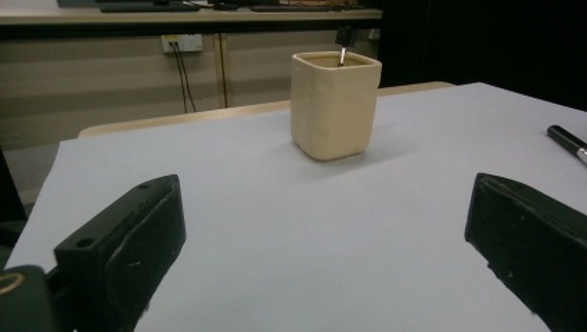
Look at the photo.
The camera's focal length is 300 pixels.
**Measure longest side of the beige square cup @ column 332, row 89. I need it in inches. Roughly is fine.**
Roughly 5 in

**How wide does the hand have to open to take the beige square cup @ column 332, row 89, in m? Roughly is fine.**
Roughly 0.09 m

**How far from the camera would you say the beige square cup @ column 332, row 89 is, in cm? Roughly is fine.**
Roughly 30 cm

